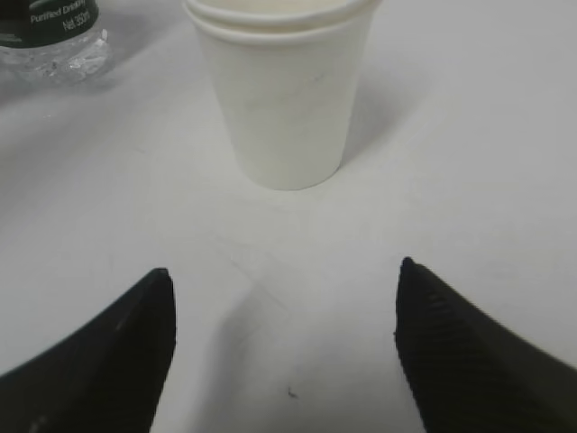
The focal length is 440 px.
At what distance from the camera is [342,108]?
0.18m

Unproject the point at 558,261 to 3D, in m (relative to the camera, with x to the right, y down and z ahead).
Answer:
(0.106, 0.024, 0.176)

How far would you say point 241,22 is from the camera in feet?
0.45

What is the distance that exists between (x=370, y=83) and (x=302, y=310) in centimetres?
14.9

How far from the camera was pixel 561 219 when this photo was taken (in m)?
0.19

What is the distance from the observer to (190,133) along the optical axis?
0.23 metres

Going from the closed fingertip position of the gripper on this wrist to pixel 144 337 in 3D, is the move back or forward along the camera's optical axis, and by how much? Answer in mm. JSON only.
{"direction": "back", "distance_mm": 26}

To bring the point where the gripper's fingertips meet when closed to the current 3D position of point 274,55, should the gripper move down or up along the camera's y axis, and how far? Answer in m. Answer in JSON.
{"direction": "up", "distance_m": 0.073}

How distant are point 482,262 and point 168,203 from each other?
0.14 meters

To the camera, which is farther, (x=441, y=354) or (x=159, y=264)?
(x=159, y=264)

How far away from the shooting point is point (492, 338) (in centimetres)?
8.3

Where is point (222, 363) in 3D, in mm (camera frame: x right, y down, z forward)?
(-23, 56, 153)

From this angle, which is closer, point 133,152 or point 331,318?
point 331,318

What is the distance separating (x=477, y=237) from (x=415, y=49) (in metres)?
0.15

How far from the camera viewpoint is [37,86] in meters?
0.26

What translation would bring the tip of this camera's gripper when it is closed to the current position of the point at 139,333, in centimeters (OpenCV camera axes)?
(-3.0, 0.2, -2.8)

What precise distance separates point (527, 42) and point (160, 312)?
28.0cm

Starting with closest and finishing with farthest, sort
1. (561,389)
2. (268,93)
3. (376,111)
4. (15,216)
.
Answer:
(561,389)
(268,93)
(15,216)
(376,111)

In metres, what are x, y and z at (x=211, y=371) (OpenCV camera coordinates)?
(-0.027, 0.058, 0.151)

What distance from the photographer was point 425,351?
0.10m

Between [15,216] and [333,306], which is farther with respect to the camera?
[15,216]

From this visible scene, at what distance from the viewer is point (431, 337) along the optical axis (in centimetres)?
9.8

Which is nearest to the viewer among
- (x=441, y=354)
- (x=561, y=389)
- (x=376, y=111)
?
(x=561, y=389)

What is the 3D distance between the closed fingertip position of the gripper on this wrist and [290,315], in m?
0.05

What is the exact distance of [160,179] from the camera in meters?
0.21

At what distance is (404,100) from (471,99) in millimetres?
36

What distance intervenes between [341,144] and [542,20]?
0.20 metres
